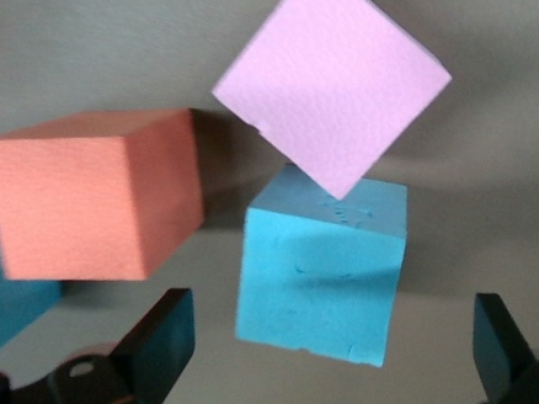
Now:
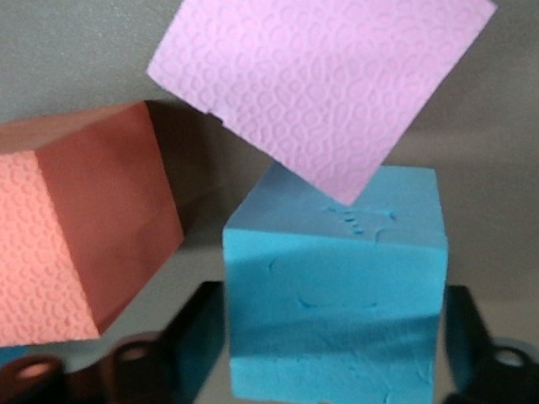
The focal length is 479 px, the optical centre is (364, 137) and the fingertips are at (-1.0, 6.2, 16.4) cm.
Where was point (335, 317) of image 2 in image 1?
[320, 282]
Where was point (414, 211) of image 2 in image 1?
[386, 212]
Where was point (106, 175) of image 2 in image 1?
[161, 162]
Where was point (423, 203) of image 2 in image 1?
[394, 207]
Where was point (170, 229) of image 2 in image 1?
[196, 210]
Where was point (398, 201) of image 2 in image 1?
[375, 204]
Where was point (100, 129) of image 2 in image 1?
[161, 126]
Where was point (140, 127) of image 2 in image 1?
[185, 128]
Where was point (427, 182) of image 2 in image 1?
[399, 194]
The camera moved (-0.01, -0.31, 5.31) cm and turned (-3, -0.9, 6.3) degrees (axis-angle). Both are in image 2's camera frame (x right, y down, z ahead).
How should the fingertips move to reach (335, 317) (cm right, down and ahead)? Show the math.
Match in image 1: (320, 282)
Lens distortion: small
Corrected for the turn = (320, 282) rotated by (3, 0.9, -6.3) degrees = (343, 258)
Parallax in y = 258 − 317 = -59 px
Pixels from centre = 258 − 137 = 121 px
Depth = (focal length × move down − pixels from centre × move ahead) ÷ parallax = (479 × (-0.31) − 121 × 5.31) ÷ (-59) = (-148.49 − 642.51) ÷ (-59) = -791 ÷ (-59) = 13.4 cm
Right of the camera = (x − centre x) × depth ÷ focal length = (335 − 364) × 13.4 ÷ 479 = -0.8 cm
Down from the camera = (y − centre y) × depth ÷ focal length = (317 − 137) × 13.4 ÷ 479 = 5.0 cm
Offset = (right, down, depth) − fingertips = (-0.8, 5.0, 13.4) − (-1.0, 6.2, 16.4) = (0.2, -1.2, -3.0) cm
Between the fingers? maybe
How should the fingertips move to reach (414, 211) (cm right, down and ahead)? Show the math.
Match in image 1: (386, 212)
Lens distortion: small
Corrected for the turn = (386, 212) rotated by (3, 0.9, -6.3) degrees = (400, 183)
Parallax in y = 183 − 211 = -28 px
Pixels from centre = 183 − 137 = 46 px
Depth = (focal length × move down − pixels from centre × move ahead) ÷ parallax = (479 × (-0.31) − 46 × 5.31) ÷ (-28) = (-148.49 − 244.26) ÷ (-28) = -392.75 ÷ (-28) = 14.0 cm
Right of the camera = (x − centre x) × depth ÷ focal length = (414 − 364) × 14.0 ÷ 479 = 1.5 cm
Down from the camera = (y − centre y) × depth ÷ focal length = (211 − 137) × 14.0 ÷ 479 = 2.2 cm
Offset = (right, down, depth) − fingertips = (1.5, 2.2, 14.0) − (-1.0, 6.2, 16.4) = (2.5, -4.0, -2.4) cm
Between the fingers? no
